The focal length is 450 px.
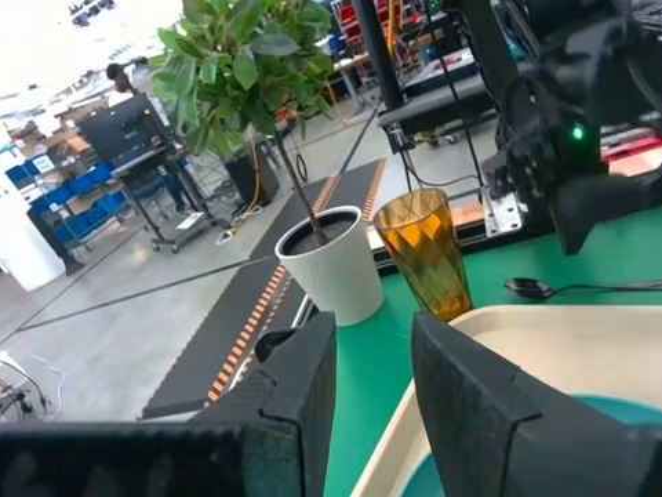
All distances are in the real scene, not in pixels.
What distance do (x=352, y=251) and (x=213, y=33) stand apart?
323mm

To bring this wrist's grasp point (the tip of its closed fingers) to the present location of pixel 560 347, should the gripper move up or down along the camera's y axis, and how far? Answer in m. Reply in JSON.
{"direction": "down", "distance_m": 0.086}

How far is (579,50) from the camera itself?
34.4 centimetres

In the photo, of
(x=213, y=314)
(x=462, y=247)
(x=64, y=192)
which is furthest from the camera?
(x=64, y=192)

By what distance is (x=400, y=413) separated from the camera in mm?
451

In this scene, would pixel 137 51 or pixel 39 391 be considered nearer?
pixel 39 391

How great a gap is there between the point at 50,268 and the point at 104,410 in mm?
3739

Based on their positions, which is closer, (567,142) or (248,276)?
(567,142)

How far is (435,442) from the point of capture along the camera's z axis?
8.8cm

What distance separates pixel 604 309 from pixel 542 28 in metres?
0.287

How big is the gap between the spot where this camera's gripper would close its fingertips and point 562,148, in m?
0.383

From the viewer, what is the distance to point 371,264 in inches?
26.70

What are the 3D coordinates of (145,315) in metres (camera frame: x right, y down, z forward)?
(-1.603, 0.579, 3.852)

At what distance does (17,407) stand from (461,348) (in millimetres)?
3675

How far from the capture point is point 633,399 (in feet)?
1.294

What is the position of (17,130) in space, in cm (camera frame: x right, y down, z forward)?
(-396.5, -149.0, 562.2)

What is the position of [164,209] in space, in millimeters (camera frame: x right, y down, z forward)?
(-2210, -522, 5947)

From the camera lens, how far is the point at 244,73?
454 millimetres

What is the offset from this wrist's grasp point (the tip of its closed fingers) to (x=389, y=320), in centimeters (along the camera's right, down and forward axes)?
(7.5, 8.6, 54.5)

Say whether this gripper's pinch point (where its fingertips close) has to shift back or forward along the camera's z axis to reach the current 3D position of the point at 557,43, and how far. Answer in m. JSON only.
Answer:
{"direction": "forward", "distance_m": 0.262}

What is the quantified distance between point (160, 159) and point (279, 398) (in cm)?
582.9

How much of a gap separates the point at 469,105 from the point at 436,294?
29.34 inches

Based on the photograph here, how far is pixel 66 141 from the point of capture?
5.746 metres

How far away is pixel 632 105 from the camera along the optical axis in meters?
0.329

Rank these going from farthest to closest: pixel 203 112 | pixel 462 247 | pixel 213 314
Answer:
pixel 213 314
pixel 462 247
pixel 203 112

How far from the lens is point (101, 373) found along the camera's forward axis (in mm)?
3234

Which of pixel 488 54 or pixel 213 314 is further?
pixel 213 314
